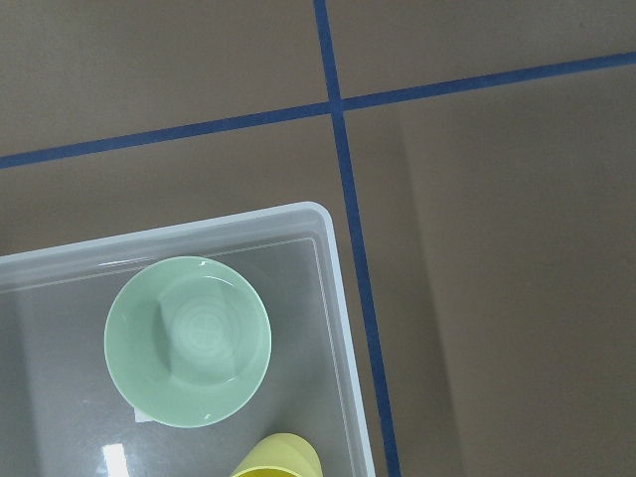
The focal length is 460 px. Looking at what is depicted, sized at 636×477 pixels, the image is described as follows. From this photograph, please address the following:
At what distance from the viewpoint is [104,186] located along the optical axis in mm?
374

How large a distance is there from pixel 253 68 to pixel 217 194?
0.106 m

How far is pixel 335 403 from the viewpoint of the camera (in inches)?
14.21

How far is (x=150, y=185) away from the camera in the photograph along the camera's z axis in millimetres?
373

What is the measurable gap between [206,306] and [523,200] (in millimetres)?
263

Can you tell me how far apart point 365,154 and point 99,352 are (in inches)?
10.37

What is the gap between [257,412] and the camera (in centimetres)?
36.2

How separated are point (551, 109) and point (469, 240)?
0.122m

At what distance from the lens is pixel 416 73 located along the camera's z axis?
369mm

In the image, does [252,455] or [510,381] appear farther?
[510,381]

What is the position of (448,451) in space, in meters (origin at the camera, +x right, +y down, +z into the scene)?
(0.101, 0.163, 0.357)

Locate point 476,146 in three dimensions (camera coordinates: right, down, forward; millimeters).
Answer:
(125, -75, 365)

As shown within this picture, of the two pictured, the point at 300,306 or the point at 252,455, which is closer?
the point at 252,455

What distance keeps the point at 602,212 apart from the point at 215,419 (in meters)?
0.334

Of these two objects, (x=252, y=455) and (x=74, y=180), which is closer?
(x=252, y=455)

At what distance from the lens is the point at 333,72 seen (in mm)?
372

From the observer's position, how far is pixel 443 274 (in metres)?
0.363

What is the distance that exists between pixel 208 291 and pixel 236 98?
0.156 m

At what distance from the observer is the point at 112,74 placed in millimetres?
377

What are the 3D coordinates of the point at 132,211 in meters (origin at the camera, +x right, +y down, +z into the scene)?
(-0.150, -0.024, 0.373)

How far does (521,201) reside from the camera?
363 millimetres
